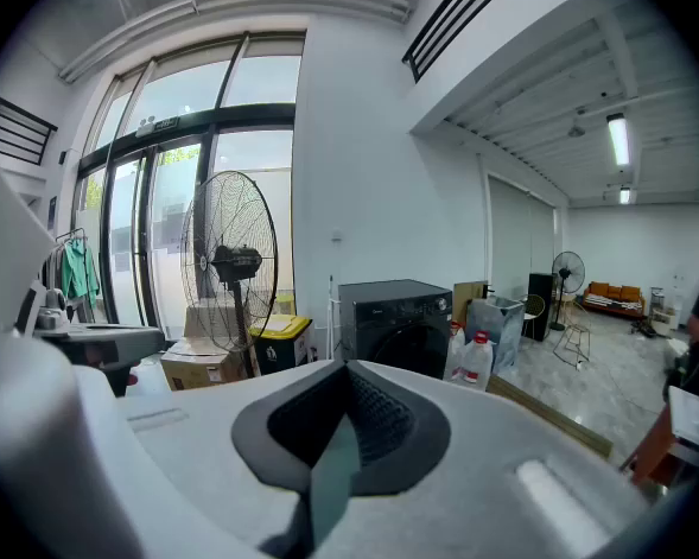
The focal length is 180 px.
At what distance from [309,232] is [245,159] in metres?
1.108

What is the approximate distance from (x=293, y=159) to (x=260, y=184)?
483 mm

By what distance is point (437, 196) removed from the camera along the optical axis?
1.698 meters

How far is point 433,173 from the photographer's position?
5.427ft

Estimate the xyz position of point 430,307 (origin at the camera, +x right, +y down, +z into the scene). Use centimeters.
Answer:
(43.8, 15.7, 92.3)

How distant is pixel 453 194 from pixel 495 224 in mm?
1121

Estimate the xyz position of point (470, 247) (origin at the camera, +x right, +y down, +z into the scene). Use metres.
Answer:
(1.472, -0.380, 1.919)

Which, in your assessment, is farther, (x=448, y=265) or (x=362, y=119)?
(x=448, y=265)

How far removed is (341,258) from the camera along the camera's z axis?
153.0 centimetres

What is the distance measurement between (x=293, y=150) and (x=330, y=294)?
4.186 feet

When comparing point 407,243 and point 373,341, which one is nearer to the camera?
point 373,341

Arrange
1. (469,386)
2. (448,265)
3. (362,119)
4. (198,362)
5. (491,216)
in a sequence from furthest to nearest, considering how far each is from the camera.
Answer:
(491,216) → (448,265) → (362,119) → (469,386) → (198,362)

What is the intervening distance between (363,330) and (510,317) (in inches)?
69.77

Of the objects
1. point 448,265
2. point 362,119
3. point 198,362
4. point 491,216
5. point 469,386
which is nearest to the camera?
point 198,362

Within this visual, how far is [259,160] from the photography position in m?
1.501

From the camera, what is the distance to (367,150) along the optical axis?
1.441 metres

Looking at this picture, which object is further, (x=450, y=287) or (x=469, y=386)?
(x=450, y=287)

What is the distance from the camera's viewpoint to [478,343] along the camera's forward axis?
1.194 m

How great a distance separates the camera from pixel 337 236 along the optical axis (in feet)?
4.917

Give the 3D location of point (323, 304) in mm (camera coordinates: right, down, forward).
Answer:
(-227, 217, 1539)

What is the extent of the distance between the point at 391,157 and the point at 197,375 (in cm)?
231.1

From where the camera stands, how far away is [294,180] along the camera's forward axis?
134.3 cm

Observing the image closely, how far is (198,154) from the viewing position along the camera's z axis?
1270mm
